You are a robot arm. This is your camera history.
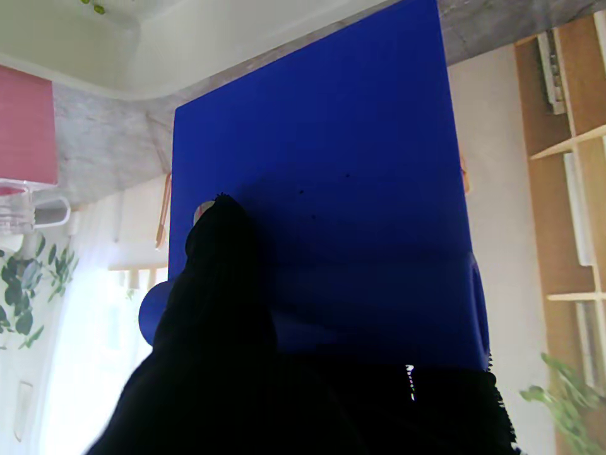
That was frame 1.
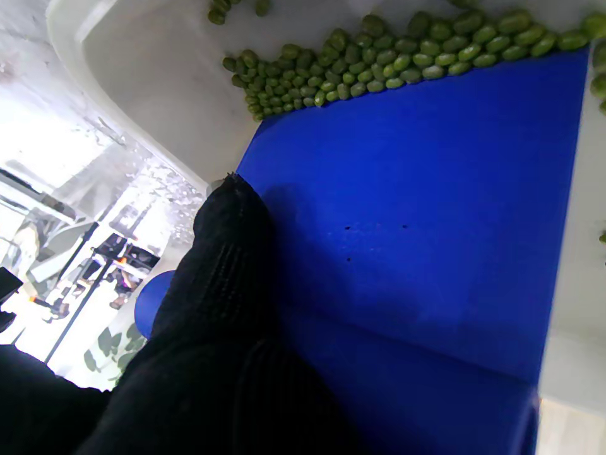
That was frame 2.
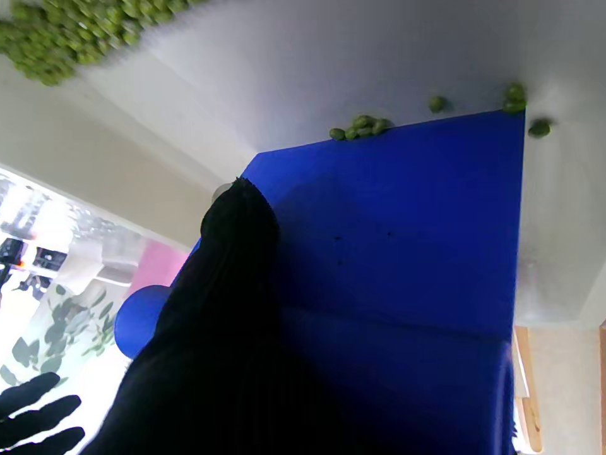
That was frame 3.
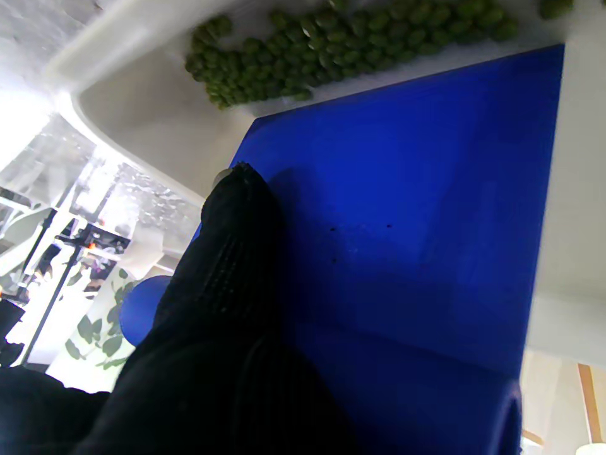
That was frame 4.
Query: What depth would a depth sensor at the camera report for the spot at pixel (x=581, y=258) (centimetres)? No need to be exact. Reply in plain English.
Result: The spot at pixel (x=581, y=258) is at a depth of 19 centimetres.
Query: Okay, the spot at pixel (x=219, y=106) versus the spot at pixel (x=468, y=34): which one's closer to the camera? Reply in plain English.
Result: Depth-wise, of the spot at pixel (x=219, y=106) and the spot at pixel (x=468, y=34), the nearer is the spot at pixel (x=468, y=34).
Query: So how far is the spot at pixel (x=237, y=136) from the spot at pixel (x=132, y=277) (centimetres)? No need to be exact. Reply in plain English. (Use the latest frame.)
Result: The spot at pixel (x=237, y=136) and the spot at pixel (x=132, y=277) are 114 centimetres apart.
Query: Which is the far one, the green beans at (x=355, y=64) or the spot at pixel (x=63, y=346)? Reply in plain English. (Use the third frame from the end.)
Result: Ranking the green beans at (x=355, y=64) and the spot at pixel (x=63, y=346) by depth, the farther comes out as the spot at pixel (x=63, y=346).
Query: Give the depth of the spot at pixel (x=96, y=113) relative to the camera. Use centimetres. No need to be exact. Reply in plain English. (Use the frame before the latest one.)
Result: The spot at pixel (x=96, y=113) appears at a camera distance of 18 centimetres.
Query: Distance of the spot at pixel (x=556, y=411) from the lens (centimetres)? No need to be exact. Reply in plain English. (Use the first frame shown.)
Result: The depth at the spot at pixel (x=556, y=411) is 23 centimetres.
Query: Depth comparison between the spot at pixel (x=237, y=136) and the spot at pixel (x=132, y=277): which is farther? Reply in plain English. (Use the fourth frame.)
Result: Between the spot at pixel (x=237, y=136) and the spot at pixel (x=132, y=277), the more distant from the lens is the spot at pixel (x=132, y=277).
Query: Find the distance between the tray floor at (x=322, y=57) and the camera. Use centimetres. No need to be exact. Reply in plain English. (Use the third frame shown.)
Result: Looking through the camera, the tray floor at (x=322, y=57) is about 11 centimetres away.
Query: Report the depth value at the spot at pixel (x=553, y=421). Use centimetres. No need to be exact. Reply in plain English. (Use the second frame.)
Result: The spot at pixel (x=553, y=421) sits 37 centimetres from the camera.
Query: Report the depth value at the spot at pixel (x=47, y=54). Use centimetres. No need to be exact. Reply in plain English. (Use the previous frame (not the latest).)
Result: The z-distance from the camera to the spot at pixel (x=47, y=54) is 14 centimetres.
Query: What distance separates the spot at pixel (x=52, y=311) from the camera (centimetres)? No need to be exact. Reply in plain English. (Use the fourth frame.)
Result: Looking through the camera, the spot at pixel (x=52, y=311) is about 108 centimetres away.
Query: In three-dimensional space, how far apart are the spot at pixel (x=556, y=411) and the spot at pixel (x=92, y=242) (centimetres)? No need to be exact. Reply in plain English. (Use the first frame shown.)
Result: From the spot at pixel (x=556, y=411) to the spot at pixel (x=92, y=242) it is 89 centimetres.
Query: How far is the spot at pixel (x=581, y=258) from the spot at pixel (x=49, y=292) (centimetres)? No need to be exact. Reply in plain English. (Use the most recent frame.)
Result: Going straight from the spot at pixel (x=581, y=258) to the spot at pixel (x=49, y=292) covers 135 centimetres.
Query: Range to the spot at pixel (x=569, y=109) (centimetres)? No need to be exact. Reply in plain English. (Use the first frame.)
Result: The camera sees the spot at pixel (x=569, y=109) at a depth of 27 centimetres.
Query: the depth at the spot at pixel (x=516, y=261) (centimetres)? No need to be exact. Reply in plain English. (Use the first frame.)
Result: The spot at pixel (x=516, y=261) appears at a camera distance of 27 centimetres.
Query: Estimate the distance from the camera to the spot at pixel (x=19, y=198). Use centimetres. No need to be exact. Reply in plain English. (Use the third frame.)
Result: Relative to the camera, the spot at pixel (x=19, y=198) sits at a depth of 39 centimetres.
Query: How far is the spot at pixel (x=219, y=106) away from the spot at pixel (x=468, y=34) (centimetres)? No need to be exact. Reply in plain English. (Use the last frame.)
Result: Measured point to point, the spot at pixel (x=219, y=106) and the spot at pixel (x=468, y=34) are 10 centimetres apart.
